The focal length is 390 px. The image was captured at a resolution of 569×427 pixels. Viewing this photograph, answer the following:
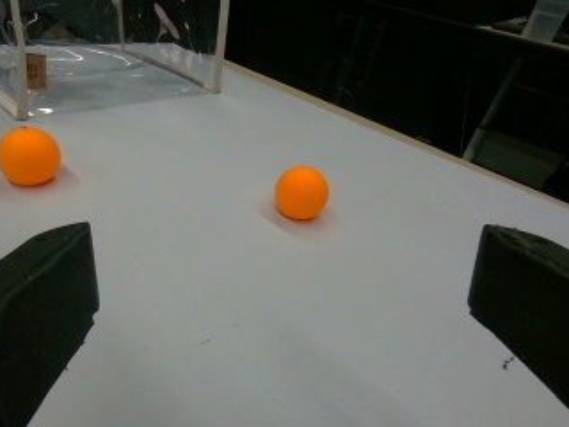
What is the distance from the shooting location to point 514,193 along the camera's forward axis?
17.00 inches

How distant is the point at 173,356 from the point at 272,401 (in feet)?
0.163

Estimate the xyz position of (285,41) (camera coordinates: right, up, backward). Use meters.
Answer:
(0.000, 0.812, -1.831)

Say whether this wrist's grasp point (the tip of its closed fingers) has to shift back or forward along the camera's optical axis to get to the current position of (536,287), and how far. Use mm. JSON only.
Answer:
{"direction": "back", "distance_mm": 34}

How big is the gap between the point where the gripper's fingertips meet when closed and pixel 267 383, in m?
0.097

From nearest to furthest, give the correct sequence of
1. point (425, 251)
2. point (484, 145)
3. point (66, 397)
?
point (66, 397), point (425, 251), point (484, 145)

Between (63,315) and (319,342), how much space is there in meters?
0.159

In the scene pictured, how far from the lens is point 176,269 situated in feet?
0.734

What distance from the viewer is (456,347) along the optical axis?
0.224 m

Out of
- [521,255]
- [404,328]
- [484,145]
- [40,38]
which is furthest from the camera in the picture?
[484,145]

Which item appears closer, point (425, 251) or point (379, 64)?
point (425, 251)

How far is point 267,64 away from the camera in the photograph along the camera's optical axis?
6.233 feet

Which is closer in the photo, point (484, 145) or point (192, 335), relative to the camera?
point (192, 335)

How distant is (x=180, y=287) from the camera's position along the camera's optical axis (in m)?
0.212

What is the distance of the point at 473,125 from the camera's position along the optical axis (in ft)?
5.308

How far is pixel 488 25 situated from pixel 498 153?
0.459 metres

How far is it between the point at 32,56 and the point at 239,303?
0.929 feet

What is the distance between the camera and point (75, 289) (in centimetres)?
6.8

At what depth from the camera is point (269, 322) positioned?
207 millimetres

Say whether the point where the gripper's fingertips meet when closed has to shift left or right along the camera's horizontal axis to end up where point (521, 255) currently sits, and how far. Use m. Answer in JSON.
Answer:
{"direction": "right", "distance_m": 0.049}

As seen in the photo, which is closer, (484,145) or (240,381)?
(240,381)

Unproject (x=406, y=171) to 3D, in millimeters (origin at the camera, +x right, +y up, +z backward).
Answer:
(126, 44, -417)

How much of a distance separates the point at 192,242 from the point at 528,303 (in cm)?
19.7

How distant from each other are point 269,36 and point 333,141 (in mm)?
1590

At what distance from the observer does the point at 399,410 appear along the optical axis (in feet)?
0.600

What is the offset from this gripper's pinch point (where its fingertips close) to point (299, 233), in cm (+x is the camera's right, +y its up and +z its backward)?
(1.2, -0.8, -16.8)

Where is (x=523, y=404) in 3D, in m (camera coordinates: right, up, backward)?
(0.118, -0.095, -0.203)
